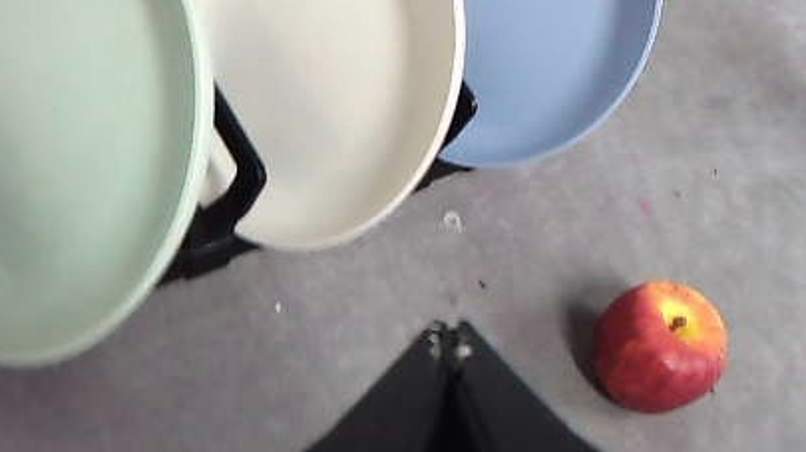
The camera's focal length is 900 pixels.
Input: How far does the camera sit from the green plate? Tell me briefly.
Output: Looks like 388 mm.
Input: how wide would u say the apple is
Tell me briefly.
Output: Maybe 72 mm.
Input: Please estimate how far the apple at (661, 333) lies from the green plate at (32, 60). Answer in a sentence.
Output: That's roughly 346 mm.
